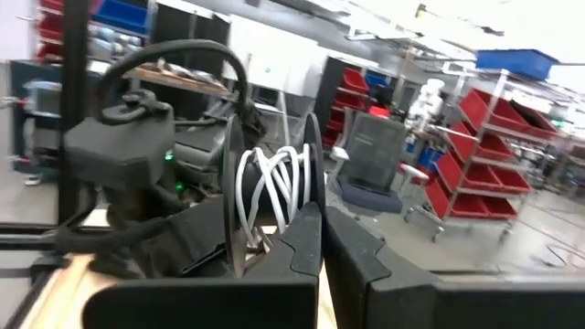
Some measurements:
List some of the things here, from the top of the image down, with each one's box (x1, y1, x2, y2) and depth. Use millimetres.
1. blue storage bin: [92, 0, 148, 36], 3629 mm
2. blue storage bin: [476, 49, 558, 80], 2532 mm
3. red storage bin: [341, 68, 368, 94], 4808 mm
4. metal rolling rack: [404, 69, 574, 242], 2691 mm
5. blue storage bin: [366, 74, 389, 89], 5022 mm
6. white humanoid robot: [405, 79, 444, 132], 3338 mm
7. red storage bin: [460, 89, 528, 132], 2858 mm
8. red storage bin: [333, 92, 365, 111], 4707 mm
9. red storage bin: [510, 101, 558, 140], 2968 mm
10. red storage bin: [449, 122, 514, 161], 2960 mm
11. red storage bin: [323, 129, 339, 149], 4805 mm
12. red storage bin: [437, 152, 502, 191], 3038 mm
13. red storage bin: [491, 167, 531, 195], 3221 mm
14. red storage bin: [426, 179, 490, 219], 3067 mm
15. red storage bin: [482, 196, 517, 219], 3296 mm
16. wooden workbench: [21, 210, 336, 329], 507 mm

